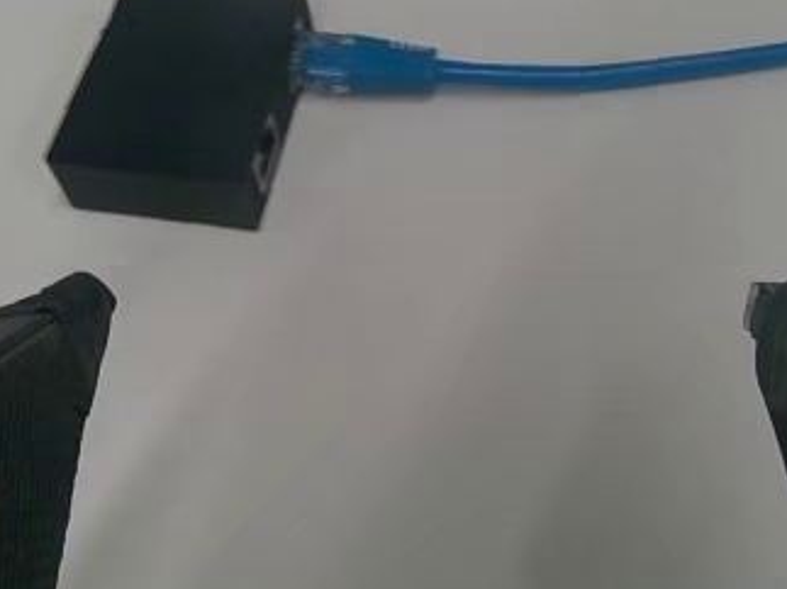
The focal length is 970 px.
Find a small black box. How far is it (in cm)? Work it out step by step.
Pixel: (176, 127)
Endpoints: (83, 77), (291, 118)
Apparent span = √((291 - 83)² + (118 - 77)²) = 212 px
True span ≈ 4.7 cm
Depth = focal length · true span / apparent span = 970 · 4.7 / 212 = 21.5 cm
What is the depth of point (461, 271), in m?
0.191
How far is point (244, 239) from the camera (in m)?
0.203
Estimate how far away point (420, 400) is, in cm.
17.5
